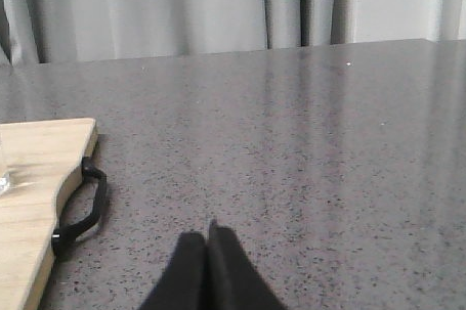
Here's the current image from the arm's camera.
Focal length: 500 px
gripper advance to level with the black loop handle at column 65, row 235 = 6.0 in
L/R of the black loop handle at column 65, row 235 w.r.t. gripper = left
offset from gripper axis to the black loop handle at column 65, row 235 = left 3.2 in, down 3.5 in
